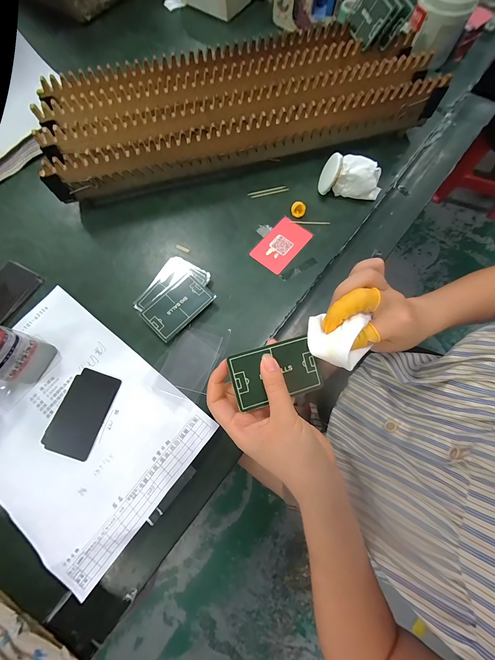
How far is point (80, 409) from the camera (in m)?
0.304
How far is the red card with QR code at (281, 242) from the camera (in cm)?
37.0
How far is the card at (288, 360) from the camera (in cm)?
23.9
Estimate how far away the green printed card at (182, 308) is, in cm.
33.0
